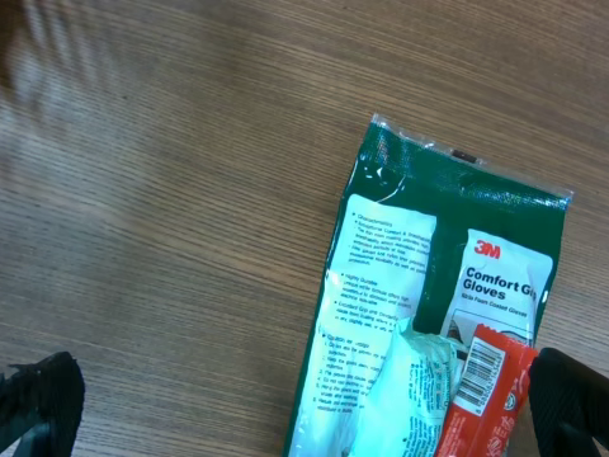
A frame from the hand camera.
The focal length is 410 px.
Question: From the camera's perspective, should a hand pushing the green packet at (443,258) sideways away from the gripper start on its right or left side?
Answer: left

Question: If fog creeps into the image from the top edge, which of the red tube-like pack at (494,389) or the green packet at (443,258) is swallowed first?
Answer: the green packet

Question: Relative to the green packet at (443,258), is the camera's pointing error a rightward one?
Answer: no

